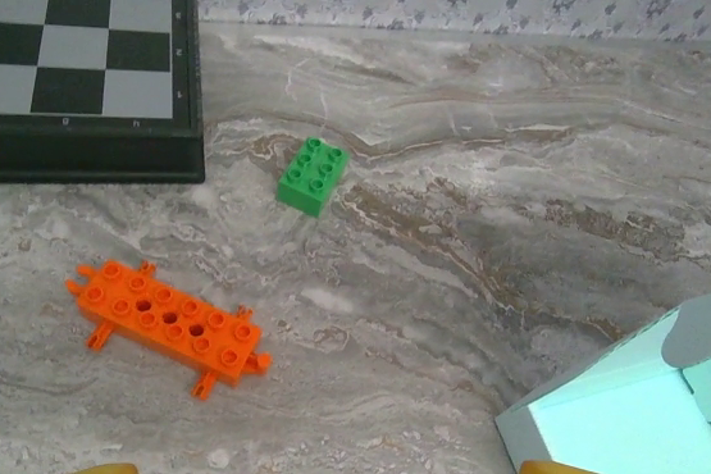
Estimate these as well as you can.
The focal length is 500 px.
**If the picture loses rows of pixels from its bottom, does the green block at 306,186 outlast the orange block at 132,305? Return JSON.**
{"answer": "yes"}

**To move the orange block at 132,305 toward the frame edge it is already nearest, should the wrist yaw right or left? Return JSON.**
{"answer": "right"}

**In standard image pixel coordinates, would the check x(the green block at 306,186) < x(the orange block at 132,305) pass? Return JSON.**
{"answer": "no"}

